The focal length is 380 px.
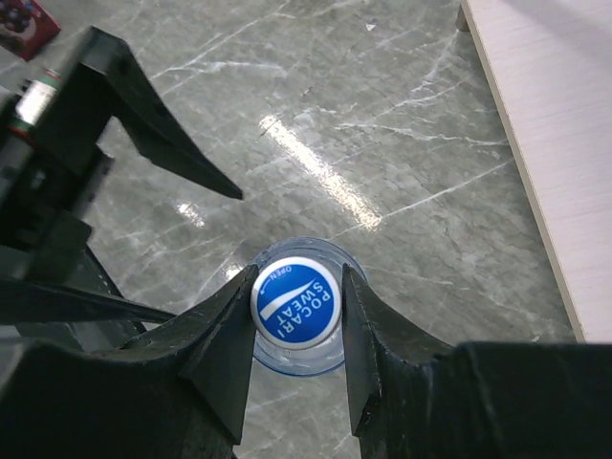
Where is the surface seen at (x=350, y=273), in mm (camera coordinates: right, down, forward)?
(13, 16, 132)

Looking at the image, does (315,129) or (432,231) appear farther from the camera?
(315,129)

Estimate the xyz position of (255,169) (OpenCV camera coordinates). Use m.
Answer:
(-0.064, -0.065, 0.419)

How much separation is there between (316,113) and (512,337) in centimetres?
29.6

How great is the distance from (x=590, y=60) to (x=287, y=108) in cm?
28.4

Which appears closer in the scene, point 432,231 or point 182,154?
point 182,154

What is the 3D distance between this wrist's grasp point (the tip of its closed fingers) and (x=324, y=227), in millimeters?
241

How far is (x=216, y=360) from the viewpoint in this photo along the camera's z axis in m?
0.084

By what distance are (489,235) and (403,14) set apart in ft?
0.867

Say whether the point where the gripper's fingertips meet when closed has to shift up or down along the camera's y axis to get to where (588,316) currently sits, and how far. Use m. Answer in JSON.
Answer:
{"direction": "down", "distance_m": 0.046}

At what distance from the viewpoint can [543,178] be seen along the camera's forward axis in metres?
0.294

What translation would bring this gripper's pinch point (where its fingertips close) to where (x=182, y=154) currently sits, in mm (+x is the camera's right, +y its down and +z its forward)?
(-74, -63, 78)

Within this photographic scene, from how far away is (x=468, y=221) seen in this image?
1.183 feet

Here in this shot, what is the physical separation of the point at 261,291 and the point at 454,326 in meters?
0.277

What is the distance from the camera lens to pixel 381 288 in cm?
36.5

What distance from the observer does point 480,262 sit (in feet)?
1.151

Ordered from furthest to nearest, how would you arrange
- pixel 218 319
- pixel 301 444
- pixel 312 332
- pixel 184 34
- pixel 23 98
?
pixel 184 34
pixel 301 444
pixel 23 98
pixel 312 332
pixel 218 319

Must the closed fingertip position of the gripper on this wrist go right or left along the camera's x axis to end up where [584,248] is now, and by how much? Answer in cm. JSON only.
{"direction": "right", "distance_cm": 20.8}

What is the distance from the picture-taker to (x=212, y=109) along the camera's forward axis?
1.468 ft

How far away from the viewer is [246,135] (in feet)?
1.413

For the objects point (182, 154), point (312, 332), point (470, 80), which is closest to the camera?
point (312, 332)

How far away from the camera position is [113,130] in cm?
47.3

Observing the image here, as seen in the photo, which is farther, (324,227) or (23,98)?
(324,227)

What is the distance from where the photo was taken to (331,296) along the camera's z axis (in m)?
0.119

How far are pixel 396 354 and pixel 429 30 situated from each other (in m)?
0.435

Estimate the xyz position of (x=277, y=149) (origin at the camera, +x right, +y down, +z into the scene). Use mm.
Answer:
(-39, -87, 419)

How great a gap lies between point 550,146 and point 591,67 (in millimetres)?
76
